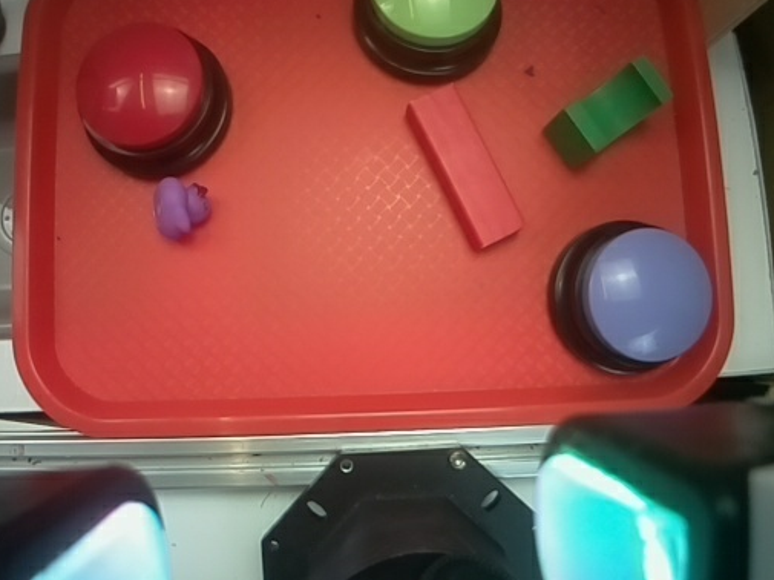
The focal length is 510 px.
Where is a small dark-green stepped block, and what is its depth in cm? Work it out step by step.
Pixel: (609, 112)
Edges: (555, 150), (663, 75)
Span in pixels = √((663 − 555)² + (150 − 75)²) = 131 px
Physical span ≈ 7.1 cm
Distance = focal length × physical span / span in pixels = 510 × 7.1 / 131 = 27.6 cm
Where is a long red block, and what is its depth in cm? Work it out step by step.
Pixel: (463, 166)
Edges: (427, 96), (502, 240)
Span in pixels = √((502 − 427)² + (240 − 96)²) = 162 px
Physical span ≈ 9.3 cm
Distance = focal length × physical span / span in pixels = 510 × 9.3 / 162 = 29.3 cm
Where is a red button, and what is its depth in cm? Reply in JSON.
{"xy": [141, 80], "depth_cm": 26.5}
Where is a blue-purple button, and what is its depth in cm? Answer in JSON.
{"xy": [647, 292], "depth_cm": 26.1}
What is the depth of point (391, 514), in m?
0.248
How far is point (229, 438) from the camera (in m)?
0.291
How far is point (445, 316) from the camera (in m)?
0.296
